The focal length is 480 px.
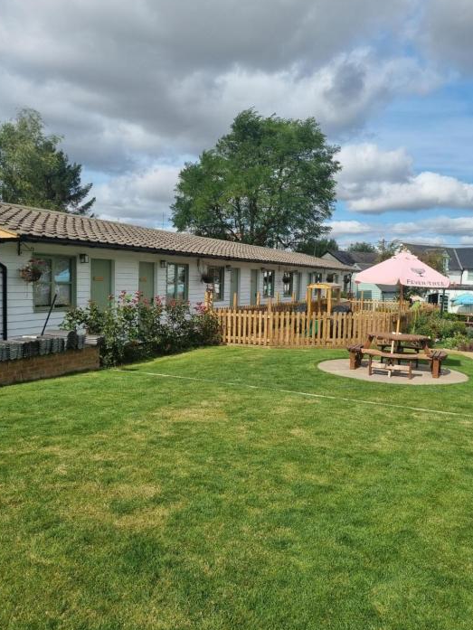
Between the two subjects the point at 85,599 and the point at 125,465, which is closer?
the point at 85,599

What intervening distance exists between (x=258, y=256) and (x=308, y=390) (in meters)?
15.2

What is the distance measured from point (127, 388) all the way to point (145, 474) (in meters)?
3.73

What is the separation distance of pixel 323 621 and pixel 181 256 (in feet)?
45.1

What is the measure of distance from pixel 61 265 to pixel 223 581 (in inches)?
403

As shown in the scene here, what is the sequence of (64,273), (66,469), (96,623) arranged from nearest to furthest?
(96,623) < (66,469) < (64,273)

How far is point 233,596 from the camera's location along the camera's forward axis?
9.36 feet

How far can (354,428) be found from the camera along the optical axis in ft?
20.1

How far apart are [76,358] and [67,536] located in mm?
6728

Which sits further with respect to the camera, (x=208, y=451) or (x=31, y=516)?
(x=208, y=451)

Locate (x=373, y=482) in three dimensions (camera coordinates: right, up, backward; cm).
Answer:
(125, -154, -449)

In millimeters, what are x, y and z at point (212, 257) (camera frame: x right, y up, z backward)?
(-870, 2065, -17191)

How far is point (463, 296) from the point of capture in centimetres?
3910

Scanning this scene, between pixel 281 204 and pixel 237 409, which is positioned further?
pixel 281 204

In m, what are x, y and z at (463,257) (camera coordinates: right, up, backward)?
(28.82, 7.37, -61.53)

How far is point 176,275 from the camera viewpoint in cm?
1643

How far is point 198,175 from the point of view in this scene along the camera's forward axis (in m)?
51.6

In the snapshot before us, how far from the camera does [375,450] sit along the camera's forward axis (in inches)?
211

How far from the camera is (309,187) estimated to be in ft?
161

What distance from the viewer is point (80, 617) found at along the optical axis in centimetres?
264

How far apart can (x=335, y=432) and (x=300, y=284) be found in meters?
22.8

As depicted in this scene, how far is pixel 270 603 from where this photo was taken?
9.18 ft

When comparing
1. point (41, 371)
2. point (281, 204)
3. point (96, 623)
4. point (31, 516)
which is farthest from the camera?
point (281, 204)
